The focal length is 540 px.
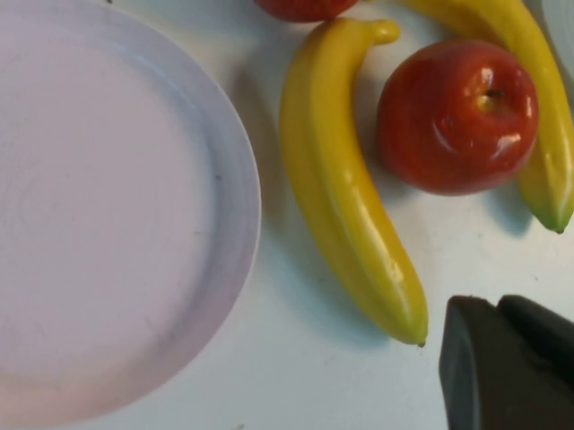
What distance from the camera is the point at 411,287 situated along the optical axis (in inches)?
10.28

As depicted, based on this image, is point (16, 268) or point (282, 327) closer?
point (16, 268)

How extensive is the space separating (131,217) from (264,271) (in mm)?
71

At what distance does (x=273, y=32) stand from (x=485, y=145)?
0.131 m

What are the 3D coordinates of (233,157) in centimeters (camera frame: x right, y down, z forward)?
(-2.5, -3.3, 27.1)

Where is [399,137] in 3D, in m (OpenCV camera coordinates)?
(0.057, -0.042, 0.268)

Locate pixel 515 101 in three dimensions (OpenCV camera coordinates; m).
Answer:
(0.110, -0.058, 0.260)

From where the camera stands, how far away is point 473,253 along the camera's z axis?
0.319 meters

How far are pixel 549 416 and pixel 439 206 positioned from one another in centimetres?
25.7

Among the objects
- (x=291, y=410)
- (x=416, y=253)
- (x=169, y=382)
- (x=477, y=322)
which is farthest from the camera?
(x=416, y=253)

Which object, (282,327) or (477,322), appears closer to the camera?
(477,322)

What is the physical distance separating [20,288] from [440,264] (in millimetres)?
218

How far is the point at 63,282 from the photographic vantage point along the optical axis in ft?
0.817

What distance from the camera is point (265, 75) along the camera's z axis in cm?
29.7

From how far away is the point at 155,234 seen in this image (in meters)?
0.265

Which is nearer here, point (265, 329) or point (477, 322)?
point (477, 322)

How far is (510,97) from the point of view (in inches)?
10.24

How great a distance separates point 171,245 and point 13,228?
70mm

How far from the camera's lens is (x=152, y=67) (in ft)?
0.905

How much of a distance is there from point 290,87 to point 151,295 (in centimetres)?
12.4

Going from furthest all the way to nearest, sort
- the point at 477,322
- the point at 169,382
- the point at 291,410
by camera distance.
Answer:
the point at 291,410 → the point at 169,382 → the point at 477,322

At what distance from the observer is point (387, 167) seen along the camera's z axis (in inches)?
12.17

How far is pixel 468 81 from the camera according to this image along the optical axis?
0.251 metres
